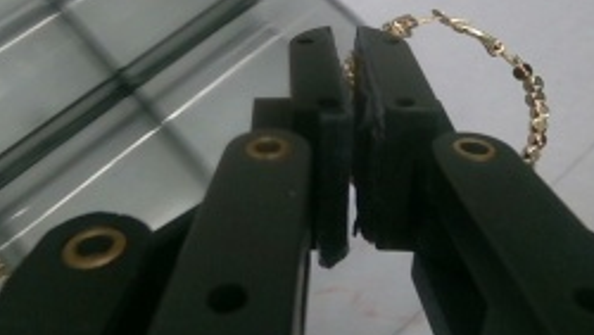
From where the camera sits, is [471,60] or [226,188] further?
[471,60]

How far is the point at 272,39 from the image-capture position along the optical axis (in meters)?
0.198

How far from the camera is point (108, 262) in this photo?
0.063 meters

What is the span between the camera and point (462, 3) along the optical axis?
0.689ft

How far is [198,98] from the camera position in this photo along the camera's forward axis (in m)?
0.188

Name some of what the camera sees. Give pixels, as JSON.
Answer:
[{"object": "thin gold chain", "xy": [523, 72]}]

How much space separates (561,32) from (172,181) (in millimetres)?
168

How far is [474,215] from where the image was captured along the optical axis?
2.59 inches

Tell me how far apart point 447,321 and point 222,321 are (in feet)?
0.130

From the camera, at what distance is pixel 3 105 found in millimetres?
182

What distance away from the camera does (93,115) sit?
18.2cm

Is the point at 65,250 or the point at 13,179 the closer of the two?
the point at 65,250

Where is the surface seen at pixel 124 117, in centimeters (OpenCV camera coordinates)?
(-6.1, -1.8, 18.3)

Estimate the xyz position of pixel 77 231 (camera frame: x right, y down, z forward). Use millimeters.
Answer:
(-28, 8, 67)

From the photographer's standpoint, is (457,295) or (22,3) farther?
(22,3)

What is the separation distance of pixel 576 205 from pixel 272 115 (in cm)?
14.2

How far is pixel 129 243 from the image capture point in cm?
6.6

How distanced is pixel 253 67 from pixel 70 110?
0.220ft
